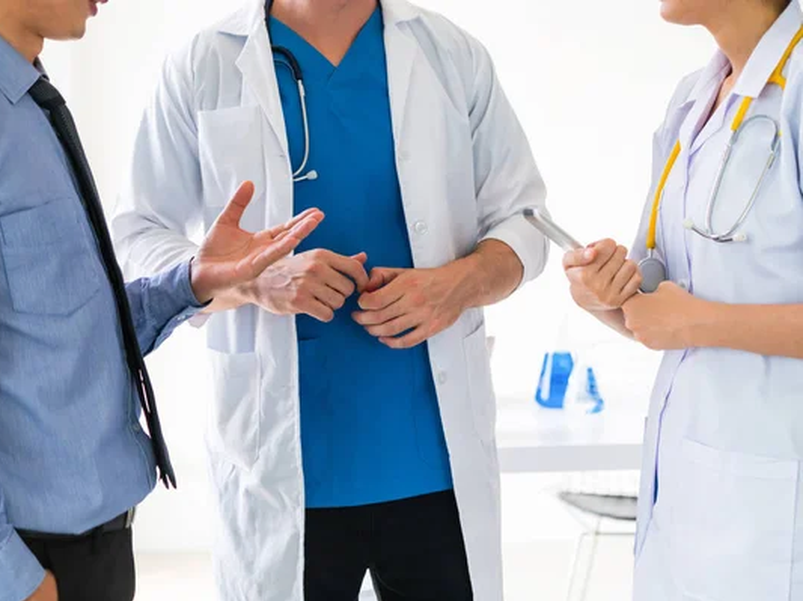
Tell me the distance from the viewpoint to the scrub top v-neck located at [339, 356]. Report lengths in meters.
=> 2.10 m
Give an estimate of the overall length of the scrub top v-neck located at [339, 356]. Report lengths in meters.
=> 0.68 m
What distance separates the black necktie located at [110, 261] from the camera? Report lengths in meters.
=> 1.77 m
